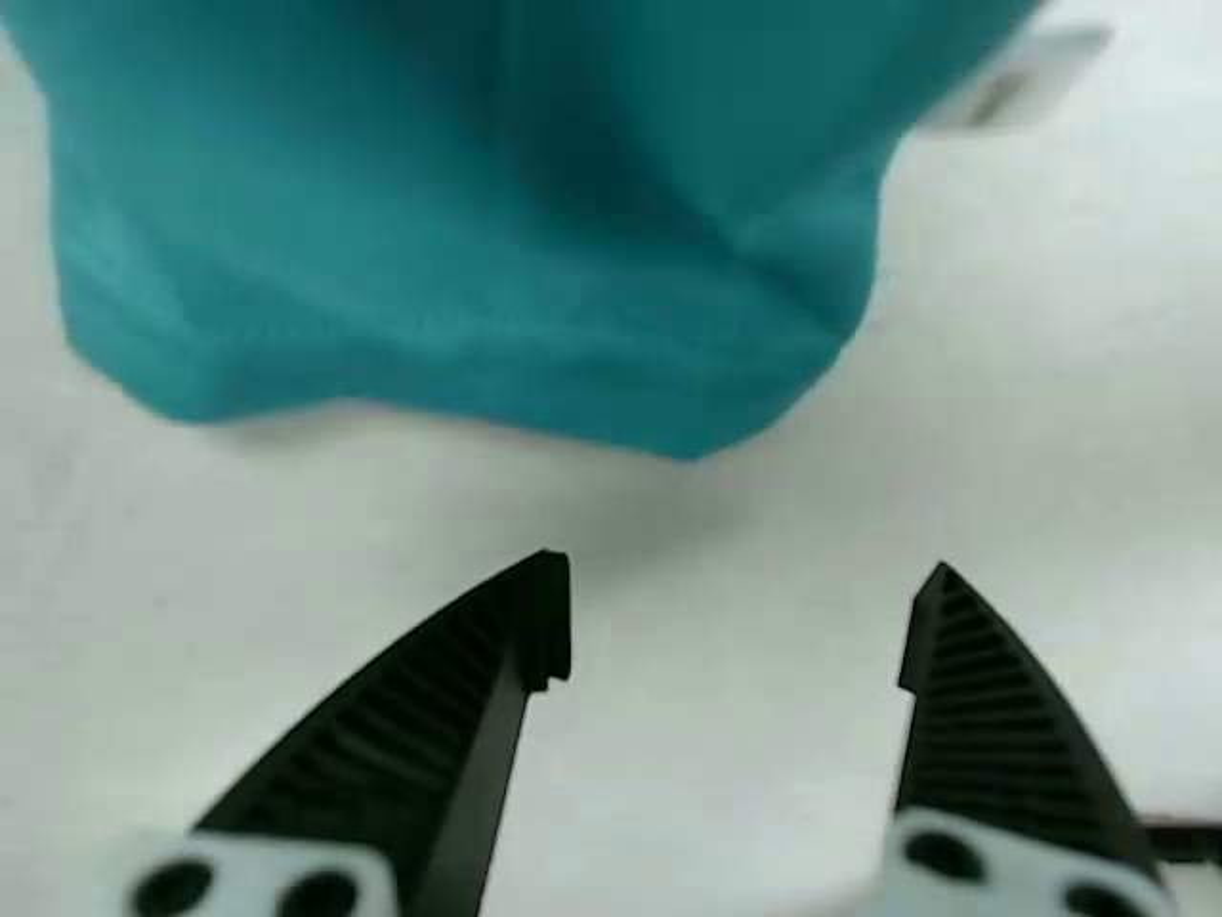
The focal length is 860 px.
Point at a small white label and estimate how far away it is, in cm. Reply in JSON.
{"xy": [1014, 86], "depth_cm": 12.1}
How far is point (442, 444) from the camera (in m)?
0.143
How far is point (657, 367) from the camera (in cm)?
13.7
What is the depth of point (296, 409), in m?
0.139
